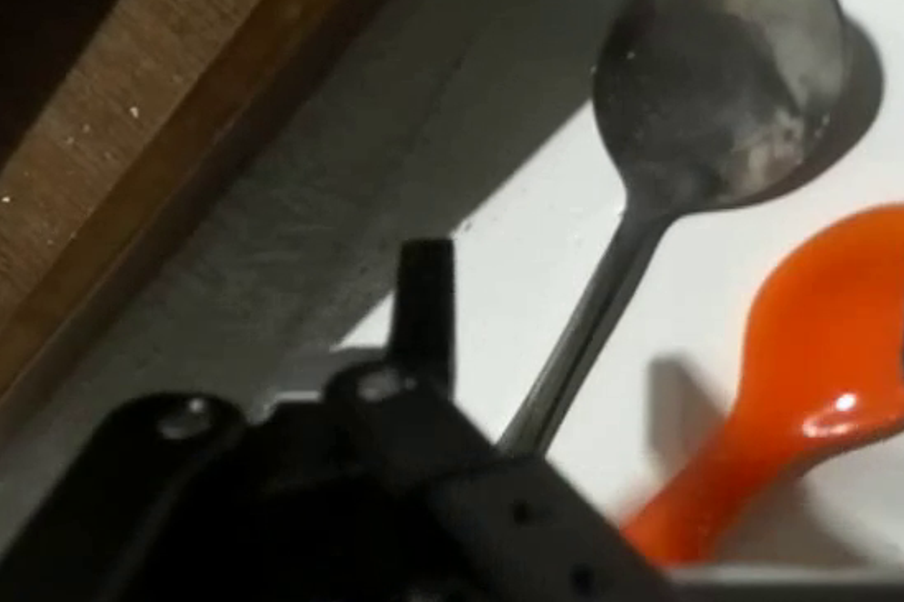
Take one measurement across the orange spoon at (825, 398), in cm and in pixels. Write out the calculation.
Actual size ≈ 2.9 cm
Opposite edges: (741, 350), (892, 437)
Size in the image = sqrt((892 - 741)^2 + (437 - 350)^2) = 174 px
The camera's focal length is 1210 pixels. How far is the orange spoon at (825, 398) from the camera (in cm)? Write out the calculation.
Depth = focal length * actual size / size in the image = 1210 * 2.9 / 174 = 20.2 cm
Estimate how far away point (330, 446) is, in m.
0.12
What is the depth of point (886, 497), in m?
0.22
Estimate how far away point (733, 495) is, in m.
0.22
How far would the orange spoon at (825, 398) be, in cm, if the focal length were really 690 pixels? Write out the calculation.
Depth = focal length * actual size / size in the image = 690 * 2.9 / 174 = 11.5 cm
